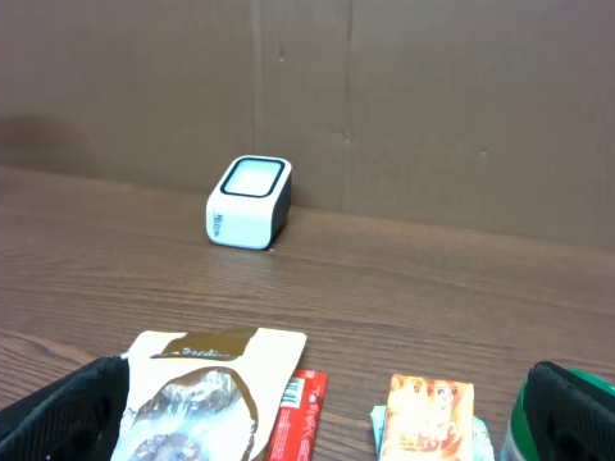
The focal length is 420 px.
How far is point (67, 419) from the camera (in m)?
0.074
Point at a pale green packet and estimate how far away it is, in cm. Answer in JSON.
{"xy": [481, 439], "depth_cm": 23.5}
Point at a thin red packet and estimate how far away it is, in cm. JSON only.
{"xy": [301, 386], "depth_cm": 31.6}
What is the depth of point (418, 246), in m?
0.559
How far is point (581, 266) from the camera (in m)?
0.519
